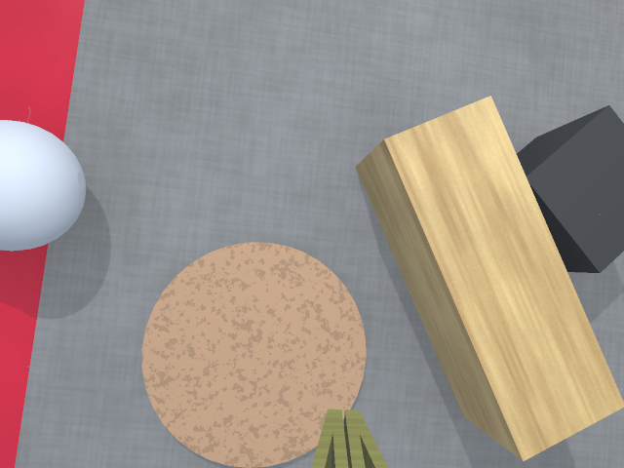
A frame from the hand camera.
How far is the coaster at (253, 354) from where the picture was taken (cm)? Leave out the unit.
19.6
From this vantage point, how far off is the surface at (178, 413) (cm)? Leave out the unit.
19.1
40 cm: is the block at (488, 280) farther than that from the camera? Reply YES or NO.
NO.
When you look at this picture and think about how far things are from the camera, which would you say is nearer, the cube at (581, 188) or the surface at (620, 313)?
cube at (581, 188)
The surface at (506, 345) closer than the surface at (67, 391)? Reply YES or NO.
YES.
The surface at (199, 46) is how far from the camera (cm)? Leave out the unit.
20.5
What's the range from the camera to the surface at (366, 341) (cm)? Leave out the unit.
20.7
the depth at the surface at (409, 20) (cm)? Leave out the unit.
21.8
